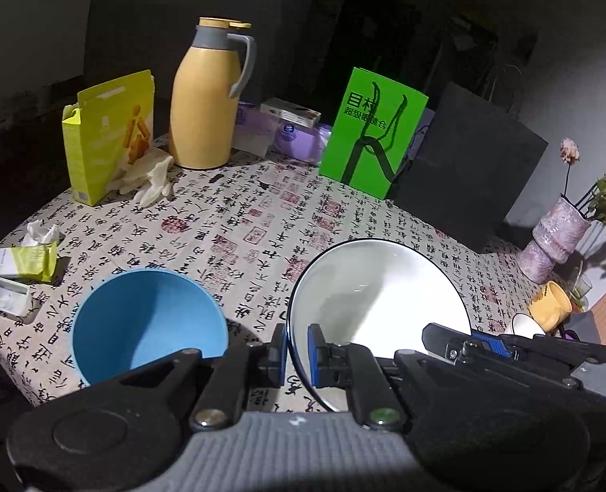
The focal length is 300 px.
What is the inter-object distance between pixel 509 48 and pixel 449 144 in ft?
8.28

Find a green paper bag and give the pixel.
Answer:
(374, 135)

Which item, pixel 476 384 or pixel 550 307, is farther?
pixel 550 307

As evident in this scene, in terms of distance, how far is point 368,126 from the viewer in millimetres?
618

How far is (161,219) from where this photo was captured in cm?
44.8

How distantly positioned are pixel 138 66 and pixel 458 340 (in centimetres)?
334.4

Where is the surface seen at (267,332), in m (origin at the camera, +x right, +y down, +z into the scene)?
(-0.044, 0.105, 0.351)

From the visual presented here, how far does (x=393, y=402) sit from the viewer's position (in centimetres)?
6.4

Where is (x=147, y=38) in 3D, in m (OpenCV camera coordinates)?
(-1.536, -2.092, 2.129)

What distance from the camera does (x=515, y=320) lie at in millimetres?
418

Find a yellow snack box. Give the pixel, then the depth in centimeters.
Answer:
[109, 139], 40.8 centimeters

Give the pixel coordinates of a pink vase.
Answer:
(556, 239)

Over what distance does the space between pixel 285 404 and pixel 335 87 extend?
14.779ft

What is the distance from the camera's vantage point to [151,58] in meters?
2.34

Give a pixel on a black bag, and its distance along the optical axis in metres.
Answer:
[472, 167], 0.573 metres

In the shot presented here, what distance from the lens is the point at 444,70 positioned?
2.46 meters

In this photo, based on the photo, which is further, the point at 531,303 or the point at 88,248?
the point at 531,303

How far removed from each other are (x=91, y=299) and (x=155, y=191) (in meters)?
0.29

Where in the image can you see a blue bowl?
(149, 323)

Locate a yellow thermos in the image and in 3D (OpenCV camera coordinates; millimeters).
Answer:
(207, 99), at (-179, -277, 494)

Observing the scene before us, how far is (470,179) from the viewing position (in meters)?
0.59

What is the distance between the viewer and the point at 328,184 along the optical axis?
687 millimetres

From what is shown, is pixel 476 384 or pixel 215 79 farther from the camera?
pixel 215 79
